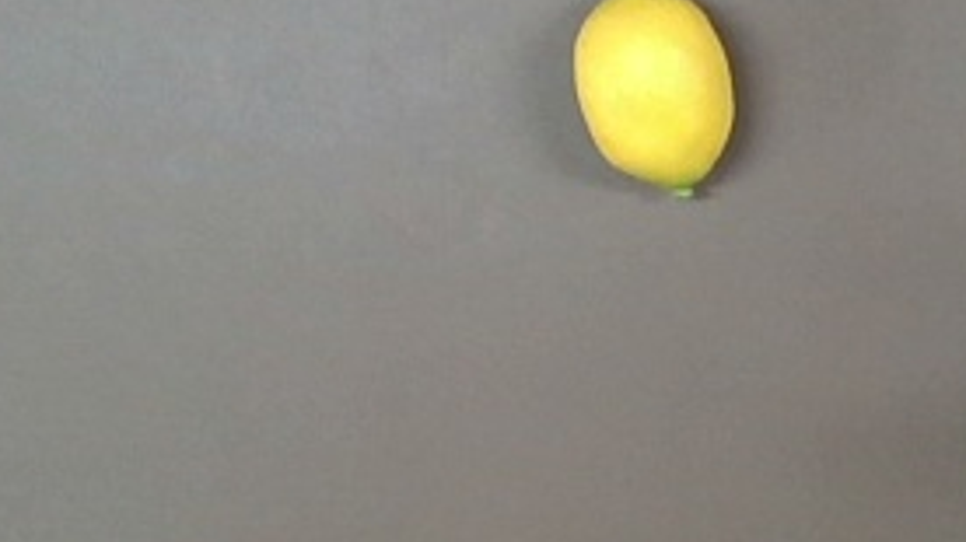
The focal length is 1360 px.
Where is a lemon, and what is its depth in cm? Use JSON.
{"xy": [649, 54], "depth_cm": 54.8}
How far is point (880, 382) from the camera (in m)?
0.608
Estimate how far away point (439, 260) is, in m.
0.617
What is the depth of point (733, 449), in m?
0.616
